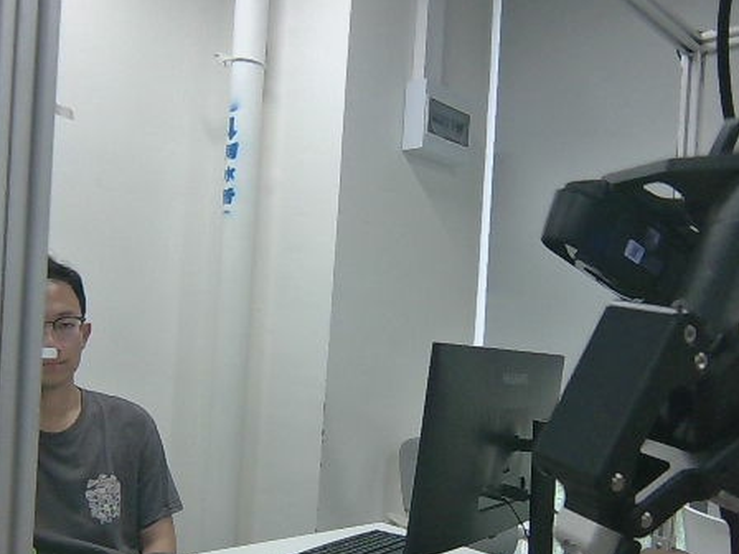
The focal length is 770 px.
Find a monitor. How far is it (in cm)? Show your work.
Location: (490, 394)
Endpoints: (479, 540), (500, 349)
Size in the image = √((500 - 479)² + (540 - 349)²) = 192 px
Real size ≈ 30.2 cm
Distance = focal length · real size / size in the image = 770 · 30.2 / 192 = 121.1 cm
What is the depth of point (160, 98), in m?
2.582
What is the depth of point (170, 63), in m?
2.599
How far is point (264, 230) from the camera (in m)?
2.722
